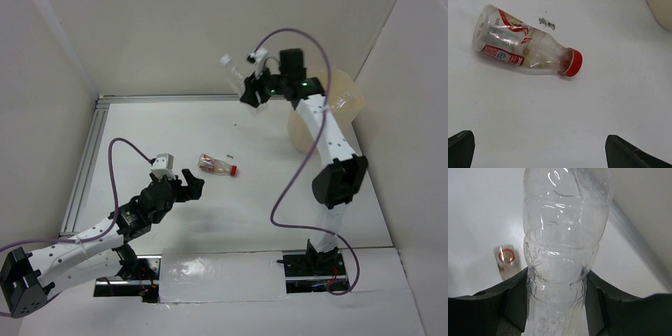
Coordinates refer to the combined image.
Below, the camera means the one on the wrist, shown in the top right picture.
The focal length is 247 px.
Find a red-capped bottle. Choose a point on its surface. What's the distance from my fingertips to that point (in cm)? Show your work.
Where the fingertips would meet: at (538, 139), depth ≈ 14.9 cm
Red-capped bottle: at (526, 49), depth ≈ 31.0 cm
Forward = object depth − fingertip depth = 31.0 − 14.9 = 16.1 cm
Right of the fingertips ≈ -2.1 cm
Down from the fingertips ≈ -9.4 cm
Straight-line distance = √(forward² + right² + down²) = √(16.1² + (-2.1)² + (-9.4)²) = 18.8 cm
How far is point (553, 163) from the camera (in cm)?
32.8
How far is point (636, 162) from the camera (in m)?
0.10
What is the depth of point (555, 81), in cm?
36.6
